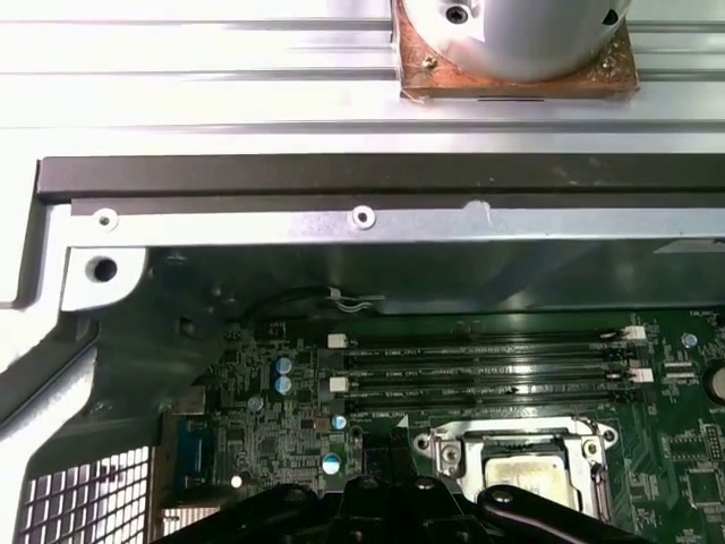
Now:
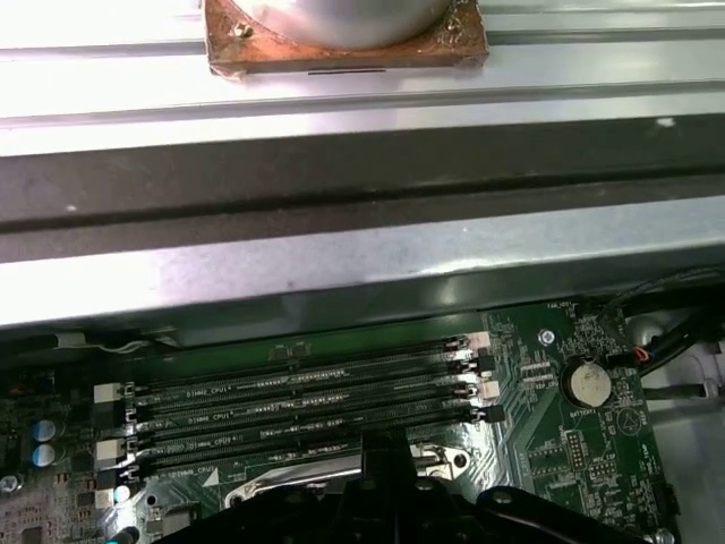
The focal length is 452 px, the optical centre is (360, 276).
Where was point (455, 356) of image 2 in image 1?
[609, 345]
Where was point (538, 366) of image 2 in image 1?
[681, 365]
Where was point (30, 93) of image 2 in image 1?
[259, 106]
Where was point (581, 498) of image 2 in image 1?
[718, 485]
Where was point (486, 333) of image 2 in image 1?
[641, 327]
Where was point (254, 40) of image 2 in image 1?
[438, 70]
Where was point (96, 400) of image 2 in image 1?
[330, 345]
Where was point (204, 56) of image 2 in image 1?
[397, 81]
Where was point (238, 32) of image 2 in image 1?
[425, 63]
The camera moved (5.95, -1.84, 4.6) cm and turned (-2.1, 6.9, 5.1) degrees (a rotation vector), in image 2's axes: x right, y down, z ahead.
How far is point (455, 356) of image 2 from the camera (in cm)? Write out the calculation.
Match in image 1: (609, 345)
Lens distortion: small
Corrected for the turn = (609, 345) rotated by (2.1, -6.9, -5.1) degrees = (545, 306)
Parallax in x = 545 − 455 = 90 px
Pixels from centre = 545 − 360 = 185 px
Depth = (focal length × move right − pixels from centre × move ahead) / parallax = (452 × 5.95 − 185 × 4.6) / 90 = (2689.4 − 851) / 90 = 1838.4 / 90 = 20.4 cm
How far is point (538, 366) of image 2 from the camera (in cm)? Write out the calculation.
Match in image 1: (681, 365)
Lens distortion: small
Corrected for the turn = (681, 365) rotated by (2.1, -6.9, -5.1) degrees = (609, 318)
Parallax in x = 609 − 538 = 71 px
Pixels from centre = 609 − 360 = 249 px
Depth = (focal length × move right − pixels from centre × move ahead) / parallax = (452 × 5.95 − 249 × 4.6) / 71 = (2689.4 − 1145.4) / 71 = 1544 / 71 = 21.7 cm
